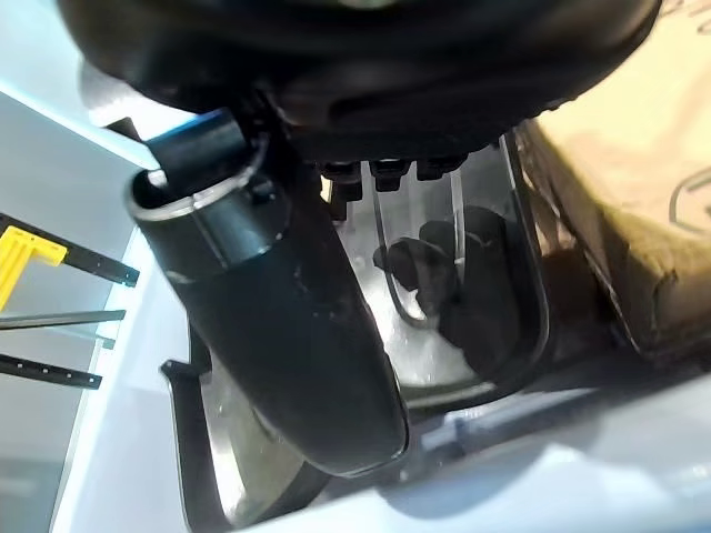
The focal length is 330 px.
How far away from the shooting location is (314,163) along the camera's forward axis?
0.066 m

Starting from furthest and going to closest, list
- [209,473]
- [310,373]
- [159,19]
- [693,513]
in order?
[209,473]
[693,513]
[310,373]
[159,19]

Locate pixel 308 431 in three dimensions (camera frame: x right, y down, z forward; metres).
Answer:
(-0.010, 0.033, 0.073)

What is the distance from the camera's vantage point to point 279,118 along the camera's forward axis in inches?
2.03

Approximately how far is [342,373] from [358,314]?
12 millimetres

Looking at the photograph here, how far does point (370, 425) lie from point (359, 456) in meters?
0.011

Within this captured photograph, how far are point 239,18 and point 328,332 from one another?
4.7 centimetres

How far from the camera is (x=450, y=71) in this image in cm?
4.5

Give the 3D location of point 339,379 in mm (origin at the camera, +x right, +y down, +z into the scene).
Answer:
(-3, 20, 67)

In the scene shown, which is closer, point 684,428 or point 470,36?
point 470,36

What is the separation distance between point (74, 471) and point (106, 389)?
57 millimetres

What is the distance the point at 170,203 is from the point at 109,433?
0.936ft

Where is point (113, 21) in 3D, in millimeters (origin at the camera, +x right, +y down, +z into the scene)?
(-28, -30, 39)

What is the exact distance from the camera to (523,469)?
11.6 centimetres

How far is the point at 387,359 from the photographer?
7.8 centimetres

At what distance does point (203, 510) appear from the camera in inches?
8.67

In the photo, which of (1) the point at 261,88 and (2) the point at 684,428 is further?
(2) the point at 684,428

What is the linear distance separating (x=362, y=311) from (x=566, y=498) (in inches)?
3.97

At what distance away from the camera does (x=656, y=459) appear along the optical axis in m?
0.100

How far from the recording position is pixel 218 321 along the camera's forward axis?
0.056 metres

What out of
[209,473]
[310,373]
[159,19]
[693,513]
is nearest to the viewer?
[159,19]

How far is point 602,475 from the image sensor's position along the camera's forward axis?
0.345 ft

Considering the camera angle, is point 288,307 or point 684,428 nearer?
point 288,307
